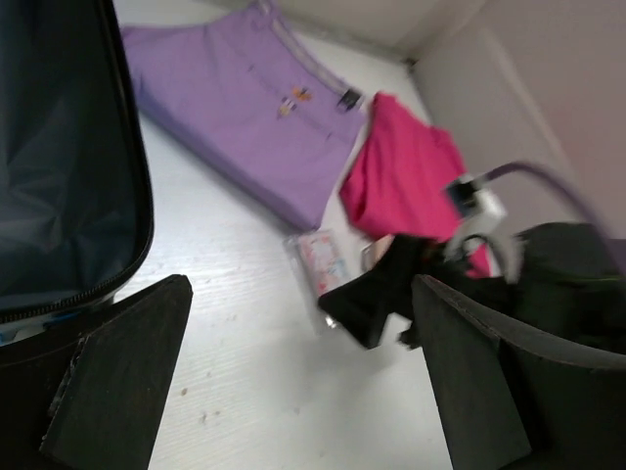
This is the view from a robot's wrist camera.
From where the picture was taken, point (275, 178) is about 428 millimetres away.
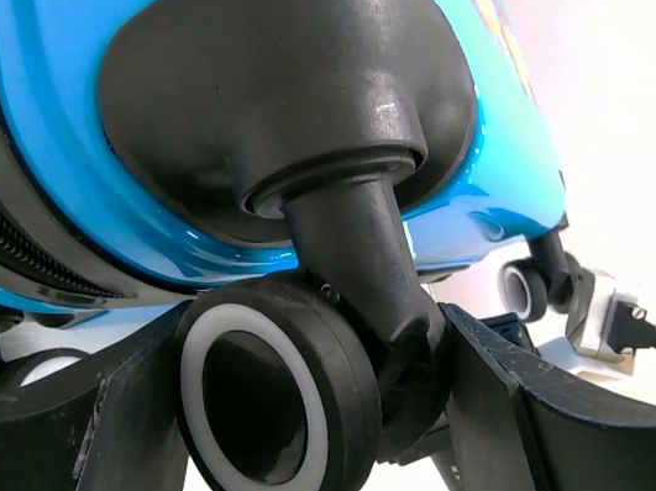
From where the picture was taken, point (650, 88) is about 613 millimetres away.
